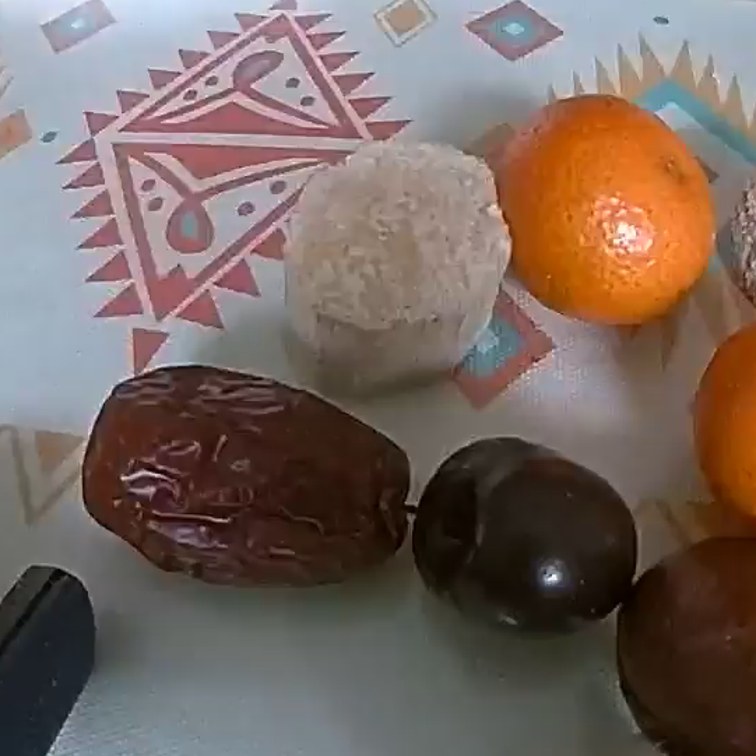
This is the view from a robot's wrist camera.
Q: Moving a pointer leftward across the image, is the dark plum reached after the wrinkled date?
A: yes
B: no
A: B: no
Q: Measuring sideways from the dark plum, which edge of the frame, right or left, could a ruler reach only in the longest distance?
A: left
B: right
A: A: left
